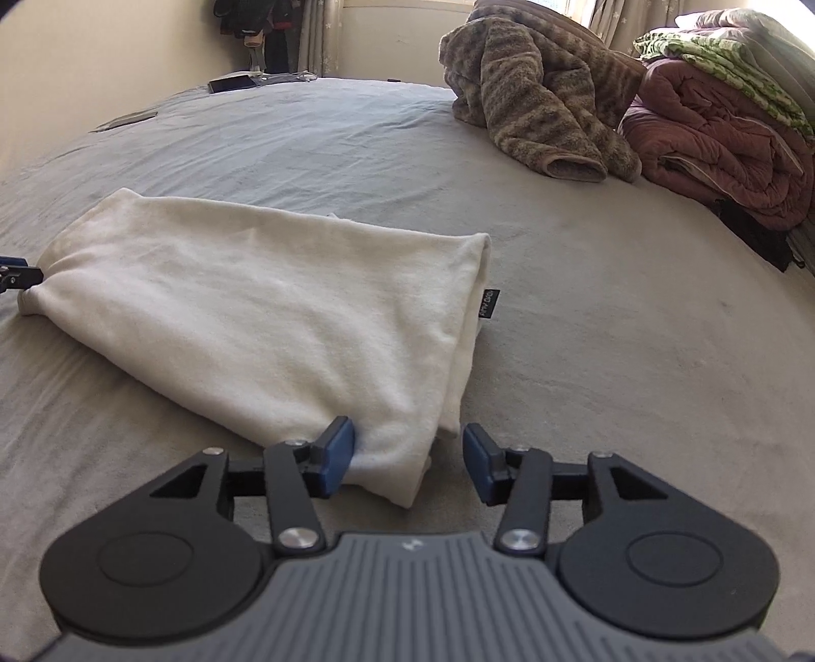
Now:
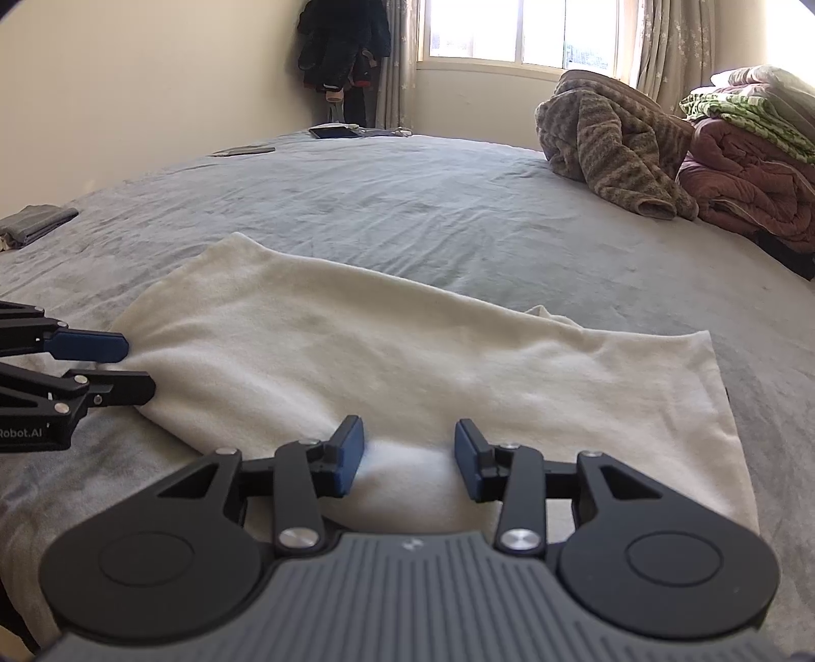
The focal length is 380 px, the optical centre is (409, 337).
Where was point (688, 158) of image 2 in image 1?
[636, 103]
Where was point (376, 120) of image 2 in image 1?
[299, 64]
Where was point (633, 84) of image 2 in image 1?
[585, 23]
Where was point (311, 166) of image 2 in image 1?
[156, 143]
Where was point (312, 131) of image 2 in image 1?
[210, 84]
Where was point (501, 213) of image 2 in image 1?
[305, 199]
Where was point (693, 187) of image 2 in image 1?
[638, 139]
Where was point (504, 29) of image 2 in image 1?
out of view
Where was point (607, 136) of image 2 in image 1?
[515, 72]
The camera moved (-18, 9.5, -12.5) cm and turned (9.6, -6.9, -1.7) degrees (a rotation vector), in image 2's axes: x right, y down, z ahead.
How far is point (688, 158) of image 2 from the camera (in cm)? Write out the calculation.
Same point in image 1: (636, 103)
Lens distortion: too large to triangulate
Depth ≈ 78.2 cm
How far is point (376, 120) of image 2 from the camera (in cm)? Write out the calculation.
Same point in image 1: (299, 64)
Lens distortion: too large to triangulate
Depth ≈ 234.2 cm
